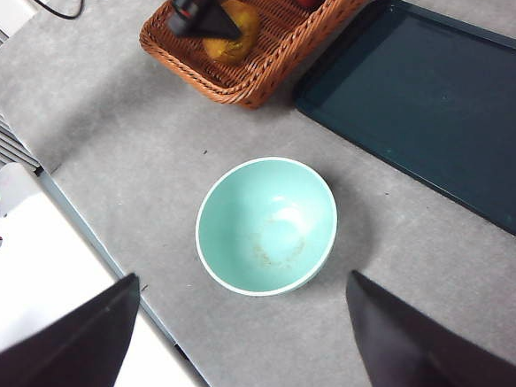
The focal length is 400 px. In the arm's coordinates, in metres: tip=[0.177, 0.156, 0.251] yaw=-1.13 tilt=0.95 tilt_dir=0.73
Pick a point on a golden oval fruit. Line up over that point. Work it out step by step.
Golden oval fruit: pixel (248, 29)
Where the gripper would land: (349, 366)
Error right in the picture ≈ -0.058 m
Error up in the picture ≈ 0.326 m
Picture right, in the arm's axes = (cos(yaw), sin(yaw)) = (cos(-1.13), sin(-1.13)) = (0.427, -0.904)
Picture up, in the arm's axes = (-sin(yaw), cos(yaw)) = (0.904, 0.427)
Move = error right × picture right + error up × picture up = -0.058 × (0.427, -0.904) + 0.326 × (0.904, 0.427) = (0.270, 0.192) m
Target = tip + move = (0.177, 0.156) + (0.270, 0.192) = (0.447, 0.348) m
Length of the move = √(0.270² + 0.192²) = 0.331 m
Lined up before moving (within 0.02 m)? 0.331 ≥ 0.02, so no
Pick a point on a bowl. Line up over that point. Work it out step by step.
Bowl: pixel (266, 227)
Where the gripper would land: (349, 366)
Error right in the picture ≈ -0.061 m
Error up in the picture ≈ 0.122 m
Picture right, in the arm's axes = (cos(yaw), sin(yaw)) = (cos(-1.13), sin(-1.13)) = (0.427, -0.904)
Picture up, in the arm's axes = (-sin(yaw), cos(yaw)) = (0.904, 0.427)
Move = error right × picture right + error up × picture up = -0.061 × (0.427, -0.904) + 0.122 × (0.904, 0.427) = (0.084, 0.107) m
Target = tip + move = (0.177, 0.156) + (0.084, 0.107) = (0.261, 0.263) m
Length of the move = √(0.084² + 0.107²) = 0.136 m
Lined up before moving (within 0.02 m)? 0.136 ≥ 0.02, so no
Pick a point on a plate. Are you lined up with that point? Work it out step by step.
Plate: pixel (421, 94)
Where the gripper would land: (349, 366)
Error right in the picture ≈ 0.097 m
Error up in the picture ≈ 0.233 m
Picture right, in the arm's axes = (cos(yaw), sin(yaw)) = (cos(-1.13), sin(-1.13)) = (0.427, -0.904)
Picture up, in the arm's axes = (-sin(yaw), cos(yaw)) = (0.904, 0.427)
Move = error right × picture right + error up × picture up = 0.097 × (0.427, -0.904) + 0.233 × (0.904, 0.427) = (0.252, 0.012) m
Target = tip + move = (0.177, 0.156) + (0.252, 0.012) = (0.429, 0.168) m
Length of the move = √(0.252² + 0.012²) = 0.252 m
Lined up (within 0.02 m)? 0.252 ≥ 0.02, so no
